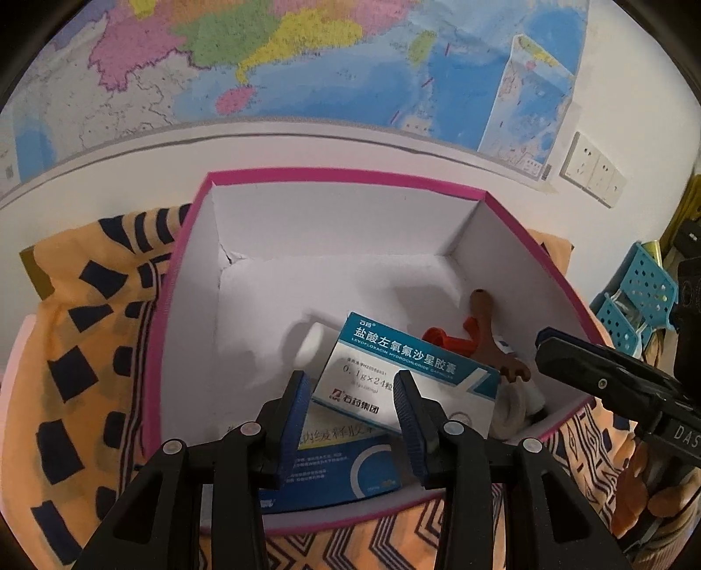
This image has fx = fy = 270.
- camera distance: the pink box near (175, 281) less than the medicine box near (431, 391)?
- Yes
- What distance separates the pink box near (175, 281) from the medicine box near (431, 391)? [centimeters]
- ~16.2 centimeters
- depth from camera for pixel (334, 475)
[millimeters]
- ~139 millimeters
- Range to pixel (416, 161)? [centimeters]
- ~26.7 centimeters
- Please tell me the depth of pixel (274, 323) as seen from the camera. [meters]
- ~0.229 meters
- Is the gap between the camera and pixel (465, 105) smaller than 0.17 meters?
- No
